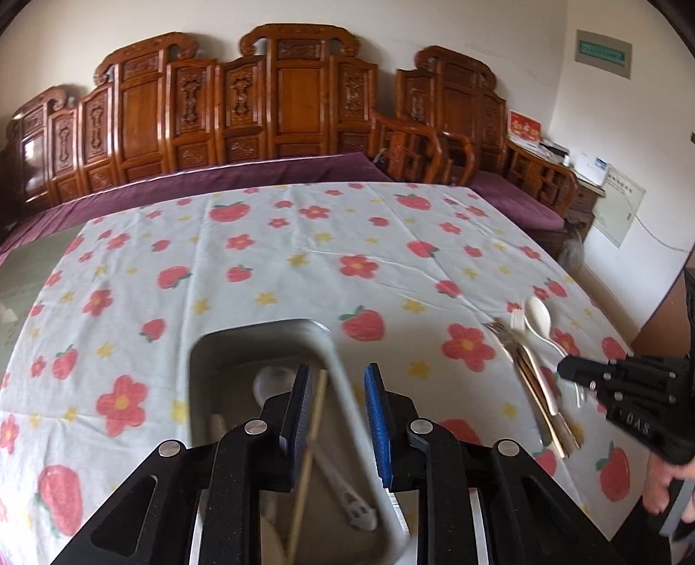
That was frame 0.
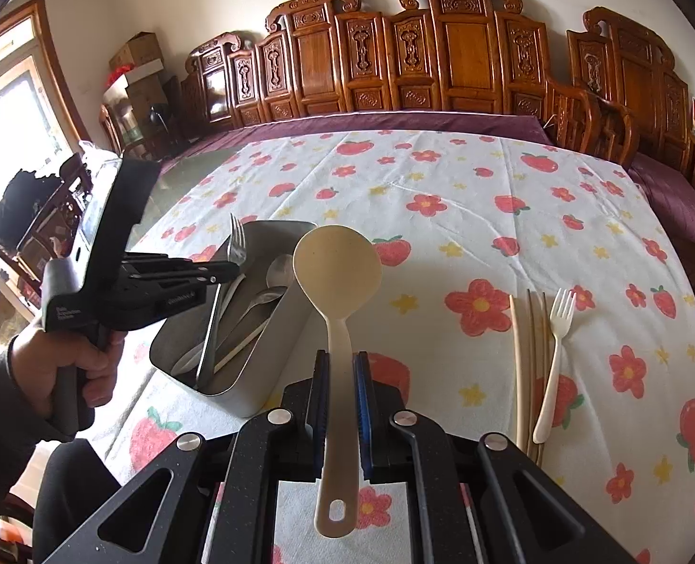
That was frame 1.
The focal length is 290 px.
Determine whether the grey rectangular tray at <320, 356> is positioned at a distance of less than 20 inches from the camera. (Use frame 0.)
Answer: Yes
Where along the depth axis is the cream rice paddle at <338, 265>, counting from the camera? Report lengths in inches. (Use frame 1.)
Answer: Approximately 6.7 inches
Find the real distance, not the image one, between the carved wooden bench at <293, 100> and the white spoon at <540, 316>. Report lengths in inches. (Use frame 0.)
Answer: Approximately 46.4 inches
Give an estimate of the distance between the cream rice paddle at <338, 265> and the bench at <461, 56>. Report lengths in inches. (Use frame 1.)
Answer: Approximately 48.7 inches
